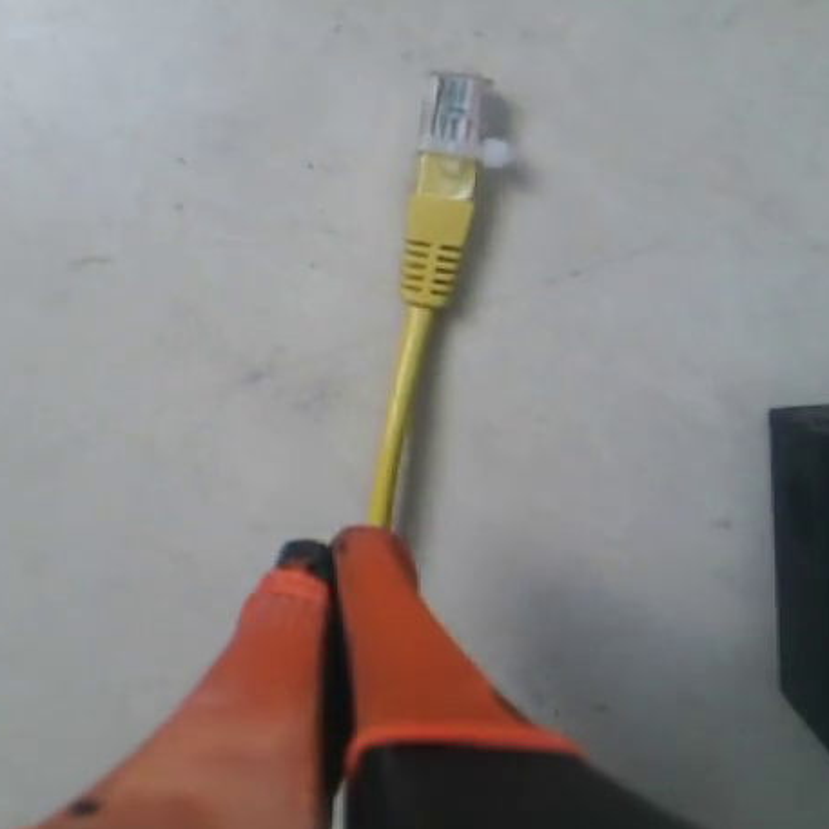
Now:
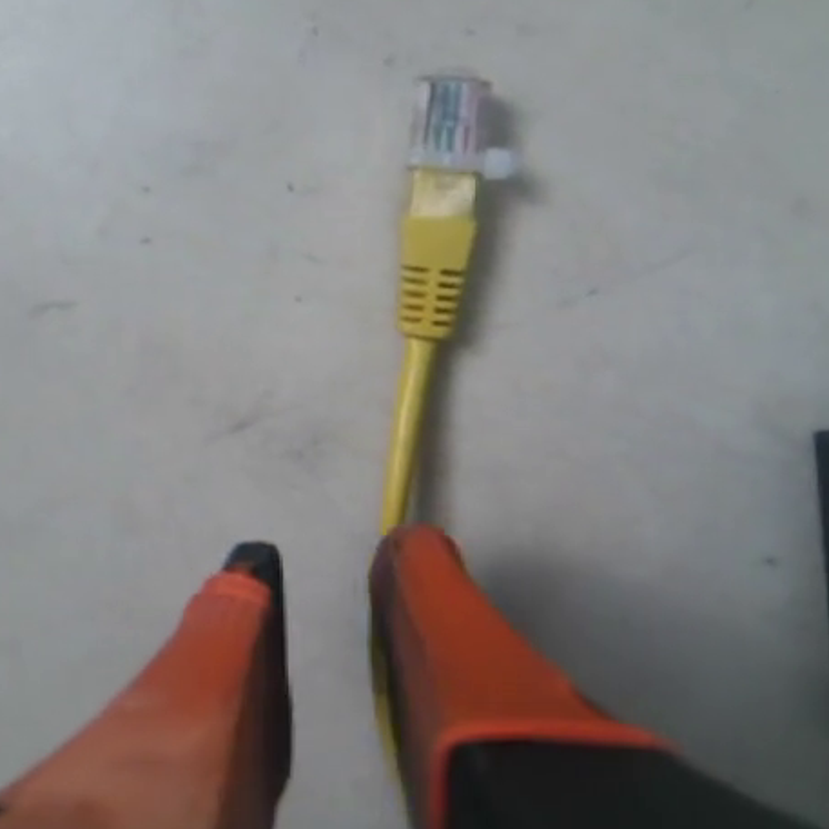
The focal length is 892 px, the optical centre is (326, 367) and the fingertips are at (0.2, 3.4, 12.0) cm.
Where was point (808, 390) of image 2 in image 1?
[764, 371]
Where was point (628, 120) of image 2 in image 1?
[617, 119]
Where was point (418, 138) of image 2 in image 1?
[426, 127]
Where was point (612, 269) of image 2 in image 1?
[596, 252]
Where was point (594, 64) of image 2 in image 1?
[589, 67]
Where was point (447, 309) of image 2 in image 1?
[444, 280]
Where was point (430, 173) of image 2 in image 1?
[435, 158]
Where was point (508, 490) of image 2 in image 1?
[492, 448]
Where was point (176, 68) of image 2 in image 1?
[212, 54]
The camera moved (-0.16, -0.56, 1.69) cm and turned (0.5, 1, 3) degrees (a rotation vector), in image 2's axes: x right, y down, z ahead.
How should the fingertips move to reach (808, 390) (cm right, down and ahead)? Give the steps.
In image 1: (764, 371)
Lens distortion: small
Corrected for the turn = (764, 371) rotated by (-0.5, -1, -3) degrees = (745, 356)
Shift in x = 745 - 808 = -63 px
Pixels from centre = 745 - 326 = 419 px
Depth = (focal length * move right - pixels from centre * move ahead) / shift = (892 * (-0.16) - 419 * 1.69) / (-63) = (-142.72 - 708.11) / (-63) = -850.83 / (-63) = 13.5 cm
Right of the camera = (x - centre x) * depth / focal length = (808 - 326) * 13.5 / 892 = 7.3 cm
Down from the camera = (y - centre y) * depth / focal length = (390 - 367) * 13.5 / 892 = 0.3 cm
Offset = (right, down, depth) - fingertips = (7.3, 0.3, 13.5) - (0.2, 3.4, 12.0) = (7.1, -3.1, 1.5) cm
Would closing now pinch that exact spot? no
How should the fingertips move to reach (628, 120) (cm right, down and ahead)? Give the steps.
In image 1: (617, 119)
Lens distortion: small
Corrected for the turn = (617, 119) rotated by (-0.5, -1, -3) degrees = (586, 114)
Shift in x = 586 - 628 = -42 px
Pixels from centre = 586 - 326 = 260 px
Depth = (focal length * move right - pixels from centre * move ahead) / shift = (892 * (-0.16) - 260 * 1.69) / (-42) = (-142.72 - 439.4) / (-42) = -582.12 / (-42) = 13.9 cm
Right of the camera = (x - centre x) * depth / focal length = (628 - 326) * 13.9 / 892 = 4.7 cm
Down from the camera = (y - centre y) * depth / focal length = (120 - 367) * 13.9 / 892 = -3.8 cm
Offset = (right, down, depth) - fingertips = (4.7, -3.8, 13.9) - (0.2, 3.4, 12.0) = (4.5, -7.2, 1.9) cm
Would closing now pinch that exact spot? no
